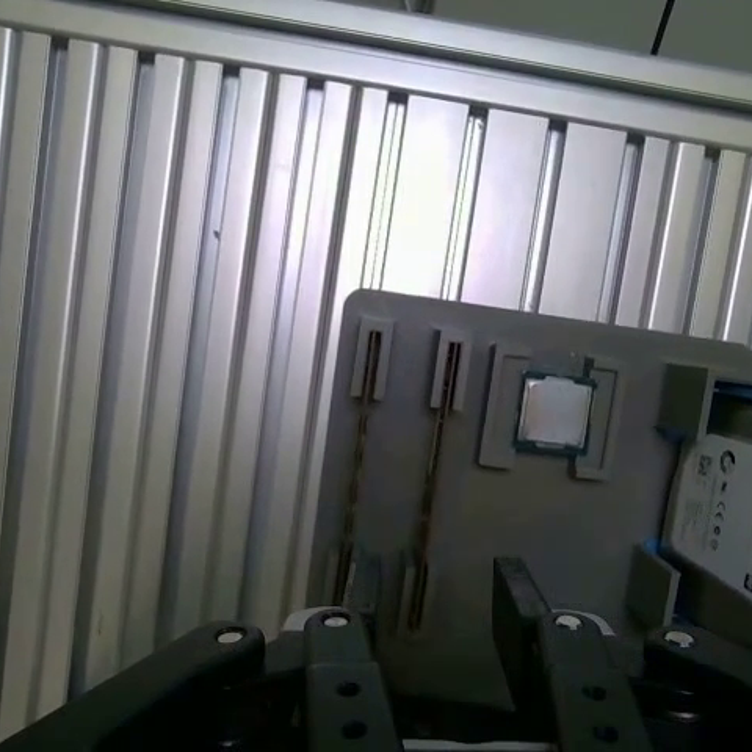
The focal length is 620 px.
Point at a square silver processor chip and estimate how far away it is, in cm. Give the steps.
Location: (555, 411)
Edges: (549, 450), (559, 377)
Size in pixels = sqrt((559 - 549)**2 + (450 - 377)**2) = 74 px
Real size ~ 3.5 cm
Distance = focal length * real size / size in pixels = 620 * 3.5 / 74 = 29.3 cm
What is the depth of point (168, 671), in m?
0.092
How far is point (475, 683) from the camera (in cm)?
31.0
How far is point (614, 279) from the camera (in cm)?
30.7
